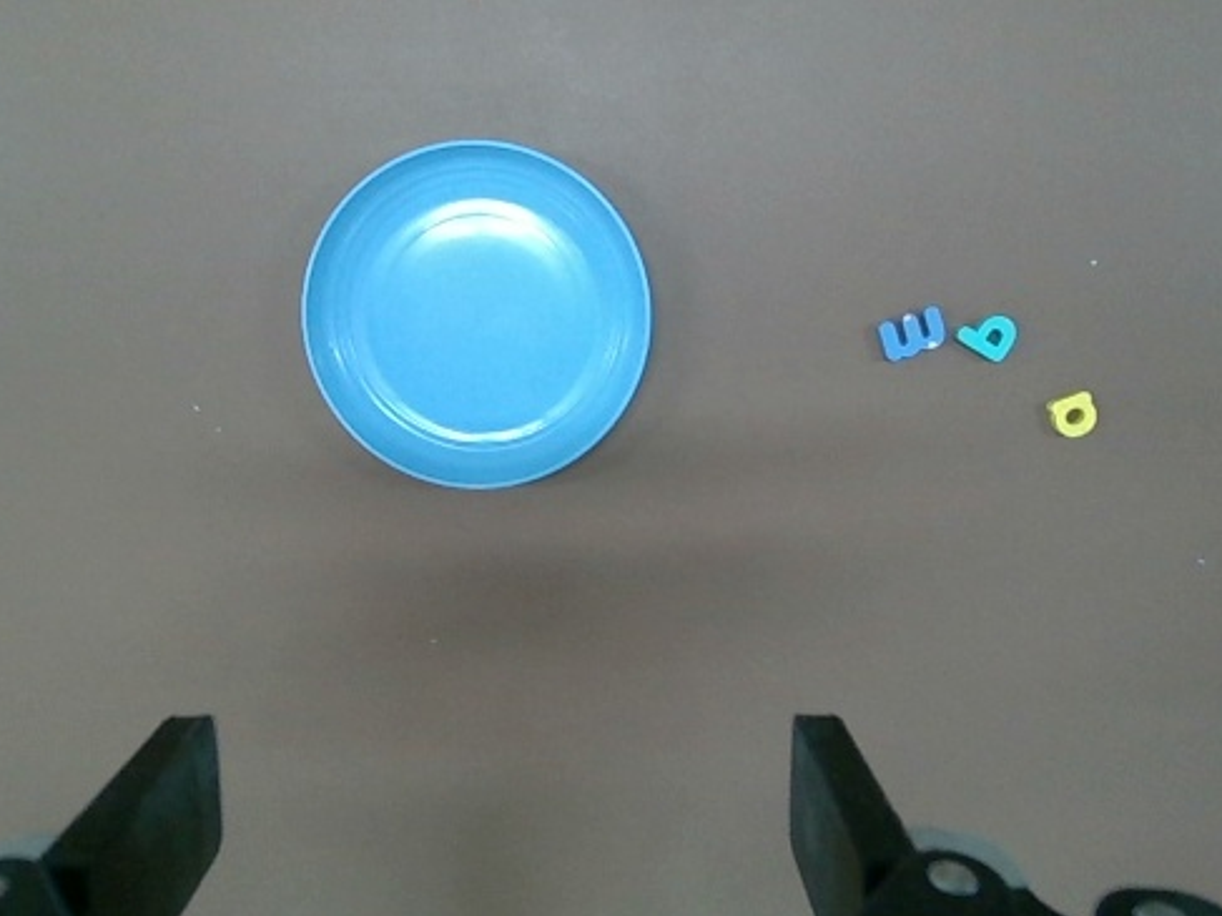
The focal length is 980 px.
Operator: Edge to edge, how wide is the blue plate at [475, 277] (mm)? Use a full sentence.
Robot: The real-world width of the blue plate at [475, 277] is close to 196mm.
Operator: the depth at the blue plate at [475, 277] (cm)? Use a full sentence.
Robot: Looking through the camera, the blue plate at [475, 277] is about 56.2cm away.
